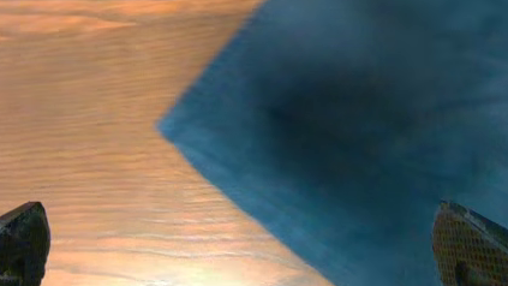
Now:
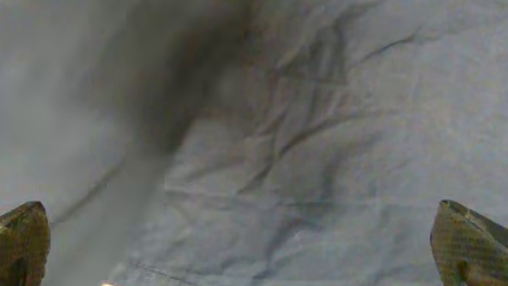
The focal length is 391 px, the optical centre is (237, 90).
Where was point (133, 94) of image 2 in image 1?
[276, 29]
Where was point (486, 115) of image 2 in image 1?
out of view
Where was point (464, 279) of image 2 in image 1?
on the gripper
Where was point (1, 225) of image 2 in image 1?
on the gripper
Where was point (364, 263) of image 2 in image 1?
hidden
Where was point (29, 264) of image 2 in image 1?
on the gripper
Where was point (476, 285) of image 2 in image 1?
on the gripper
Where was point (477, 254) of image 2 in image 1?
on the gripper
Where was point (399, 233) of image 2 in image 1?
out of view
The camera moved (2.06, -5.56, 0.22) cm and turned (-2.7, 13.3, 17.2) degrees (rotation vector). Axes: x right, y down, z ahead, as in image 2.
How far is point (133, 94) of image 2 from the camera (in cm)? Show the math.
Match in image 1: (276, 29)
Lens distortion: small
With the camera's turn undone = (276, 29) rotated by (2.7, -13.3, -17.2) degrees = (163, 14)
Shift in y = 14 - 94 = -80 px
Pixels from centre = 14 - 90 = -76 px
Depth = (focal length * move down - pixels from centre * move ahead) / shift = (391 * (-5.56) - (-76) * 0.22) / (-80) = (-2173.96 - (-16.72)) / (-80) = -2157.24 / (-80) = 27.0 cm
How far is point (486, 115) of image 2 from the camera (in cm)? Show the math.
Match in image 1: out of view, so can't triangulate
Depth ≈ 23.6 cm
